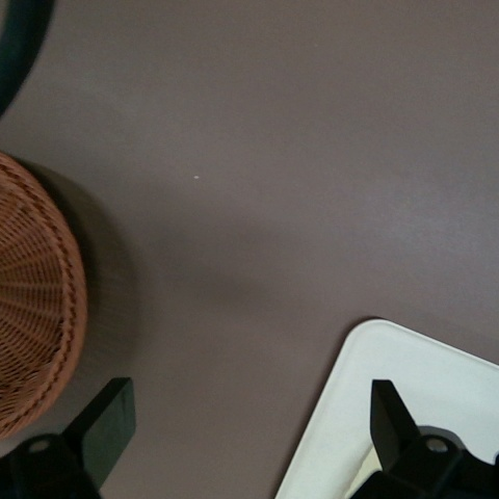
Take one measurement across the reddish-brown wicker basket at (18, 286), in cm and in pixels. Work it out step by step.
Actual size ~ 23.4 cm
Edge pixels: (18, 164), (18, 428)
Apparent size = 428 - 164 = 264 px
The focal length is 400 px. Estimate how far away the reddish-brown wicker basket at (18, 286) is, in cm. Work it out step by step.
Depth = focal length * actual size / apparent size = 400 * 23.4 / 264 = 35.5 cm
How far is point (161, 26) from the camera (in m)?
0.38
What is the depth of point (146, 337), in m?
0.41
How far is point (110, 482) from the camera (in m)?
0.43
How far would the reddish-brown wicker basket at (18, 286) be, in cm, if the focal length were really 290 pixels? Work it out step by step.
Depth = focal length * actual size / apparent size = 290 * 23.4 / 264 = 25.7 cm
